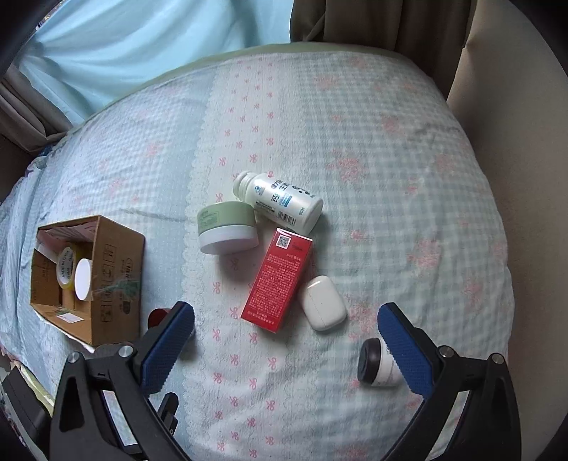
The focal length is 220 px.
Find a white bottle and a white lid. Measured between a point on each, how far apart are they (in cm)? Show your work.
White bottle: at (293, 207), depth ~ 22.5 cm
White lid: at (237, 237), depth ~ 21.3 cm
Gap across the image ~ 6.4 cm
Depth gap = 22.5 - 21.3 = 1.2 cm
Straight-line distance = sqrt(gap across the image**2 + depth gap**2) = sqrt(6.4**2 + 1.2**2) = 6.5 cm
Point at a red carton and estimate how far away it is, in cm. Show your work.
Position in the image: (273, 290)
Opposite edges: (258, 325), (296, 234)
Apparent span = sqrt((296 - 258)**2 + (325 - 234)**2) = 99 px
True span ~ 10.1 cm
Depth = focal length * true span / apparent span = 220 * 10.1 / 99 = 22.4 cm
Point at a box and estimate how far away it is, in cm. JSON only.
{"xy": [109, 317], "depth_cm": 19.8}
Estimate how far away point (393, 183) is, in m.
0.259
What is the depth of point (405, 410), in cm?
18.0
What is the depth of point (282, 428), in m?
0.197
